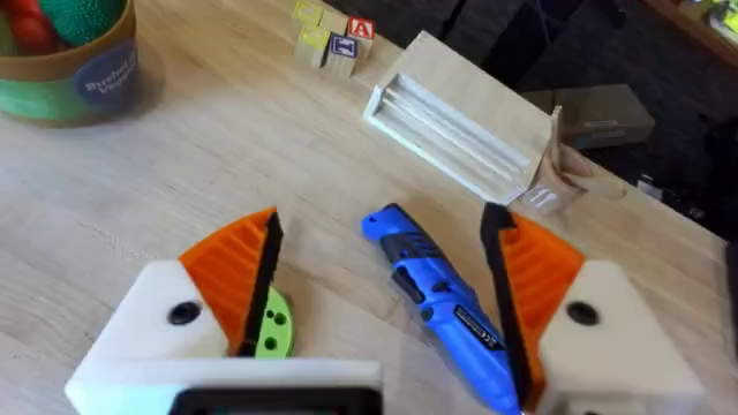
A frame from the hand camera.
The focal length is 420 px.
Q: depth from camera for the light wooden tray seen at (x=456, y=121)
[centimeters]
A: approximately 44.5 centimeters
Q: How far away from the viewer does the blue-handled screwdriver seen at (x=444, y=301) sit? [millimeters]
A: approximately 341 millimeters
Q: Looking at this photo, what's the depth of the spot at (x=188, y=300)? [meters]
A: approximately 0.121 meters
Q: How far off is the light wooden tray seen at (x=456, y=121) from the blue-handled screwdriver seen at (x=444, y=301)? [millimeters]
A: approximately 198 millimeters
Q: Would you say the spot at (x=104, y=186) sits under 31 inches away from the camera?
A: yes
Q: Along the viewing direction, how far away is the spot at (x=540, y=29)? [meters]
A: approximately 1.310 meters
